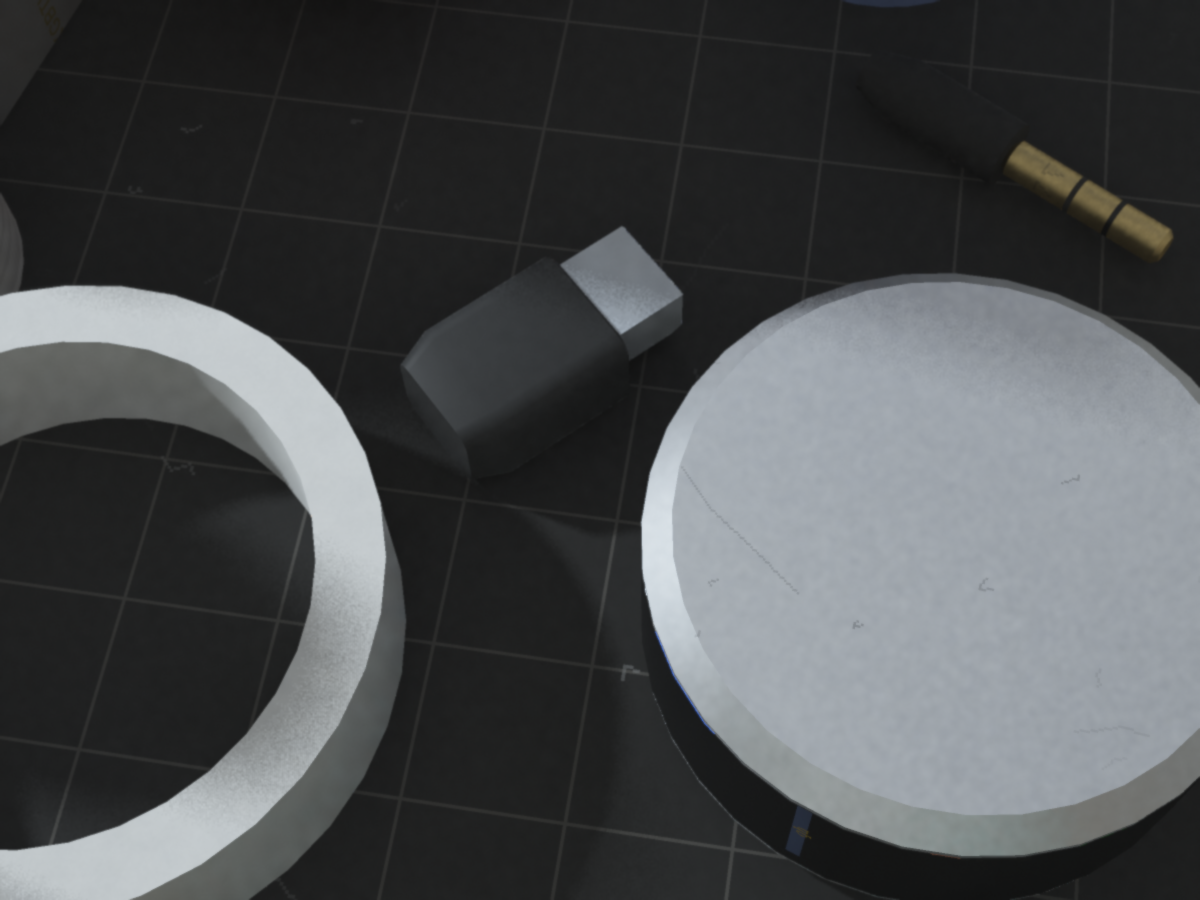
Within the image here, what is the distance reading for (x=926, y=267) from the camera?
0.297 m

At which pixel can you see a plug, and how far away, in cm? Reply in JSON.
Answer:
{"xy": [539, 354], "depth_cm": 27.1}

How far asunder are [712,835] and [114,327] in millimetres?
115

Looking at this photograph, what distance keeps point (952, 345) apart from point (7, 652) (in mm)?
146

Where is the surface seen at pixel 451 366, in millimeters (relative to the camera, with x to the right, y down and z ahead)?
(-22, -13, 271)

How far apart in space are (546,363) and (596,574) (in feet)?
0.108

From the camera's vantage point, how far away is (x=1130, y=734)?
224 millimetres

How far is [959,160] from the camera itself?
0.986ft

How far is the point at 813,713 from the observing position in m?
0.226

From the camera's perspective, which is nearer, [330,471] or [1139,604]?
[1139,604]

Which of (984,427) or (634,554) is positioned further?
(634,554)

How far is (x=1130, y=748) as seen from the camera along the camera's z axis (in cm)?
22.3

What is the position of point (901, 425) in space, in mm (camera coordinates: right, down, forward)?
(41, -3, 244)

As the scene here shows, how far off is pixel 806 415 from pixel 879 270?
60 mm

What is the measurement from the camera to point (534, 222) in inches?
11.92

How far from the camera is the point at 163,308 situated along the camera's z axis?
0.880 feet

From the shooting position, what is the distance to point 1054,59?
316mm

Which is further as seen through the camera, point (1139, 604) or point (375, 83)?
point (375, 83)
